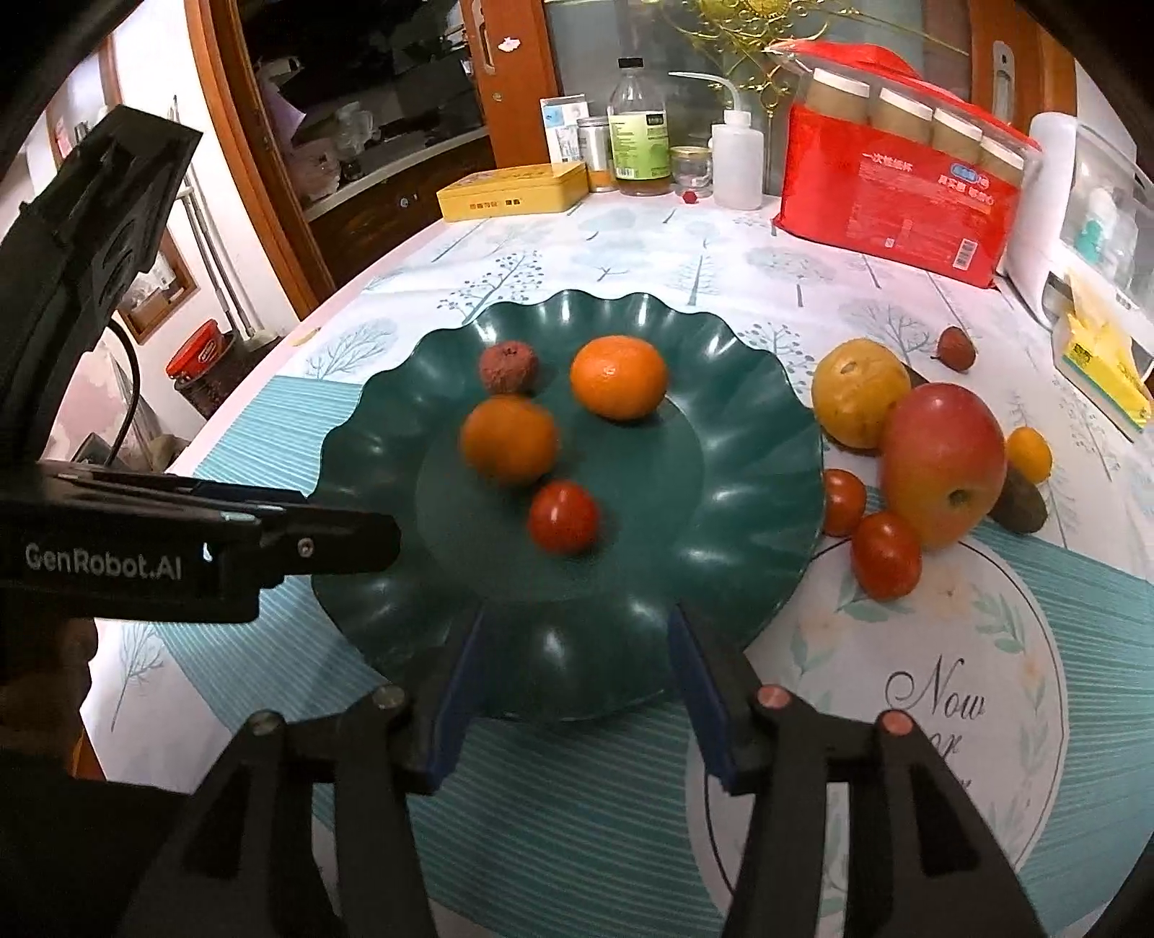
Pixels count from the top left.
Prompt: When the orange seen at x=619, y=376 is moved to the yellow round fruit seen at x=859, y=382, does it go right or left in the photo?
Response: right

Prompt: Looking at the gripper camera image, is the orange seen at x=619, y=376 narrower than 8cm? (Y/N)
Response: Y

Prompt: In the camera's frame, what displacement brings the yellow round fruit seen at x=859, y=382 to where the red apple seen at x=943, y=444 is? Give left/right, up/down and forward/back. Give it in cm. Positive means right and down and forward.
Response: [1.1, 3.2, -4.3]

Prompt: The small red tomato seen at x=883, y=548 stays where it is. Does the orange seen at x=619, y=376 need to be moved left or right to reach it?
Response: right

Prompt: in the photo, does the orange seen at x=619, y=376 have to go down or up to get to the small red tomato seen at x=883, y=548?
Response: down

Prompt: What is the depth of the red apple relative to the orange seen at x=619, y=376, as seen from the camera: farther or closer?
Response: closer

